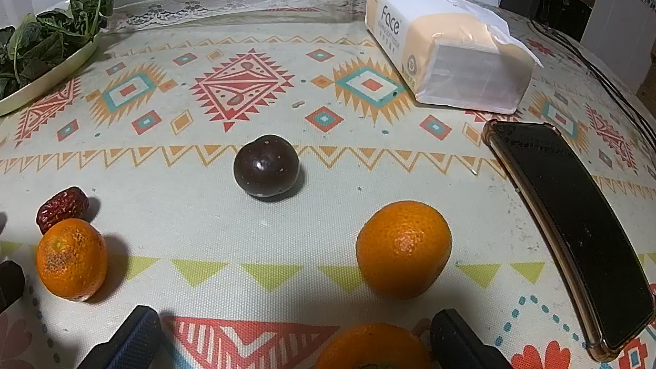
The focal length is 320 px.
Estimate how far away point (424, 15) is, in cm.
17.1
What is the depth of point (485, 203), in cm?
15.0
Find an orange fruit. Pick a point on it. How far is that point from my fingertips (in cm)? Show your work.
Where the fingertips would meet: pixel (298, 306), depth ~ 12.9 cm
Orange fruit: pixel (404, 247), depth ~ 10.0 cm
Ahead = object depth - fingertip depth = 10.0 - 12.9 = -2.9 cm
Right of the fingertips ~ 3.4 cm
Down from the fingertips ~ -2.7 cm
Straight-line distance = sqrt(ahead**2 + right**2 + down**2) = sqrt((-2.9)**2 + 3.4**2 + (-2.7)**2) = 5.2 cm
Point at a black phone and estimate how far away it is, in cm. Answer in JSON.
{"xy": [556, 192], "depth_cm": 14.0}
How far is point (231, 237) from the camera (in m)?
0.139
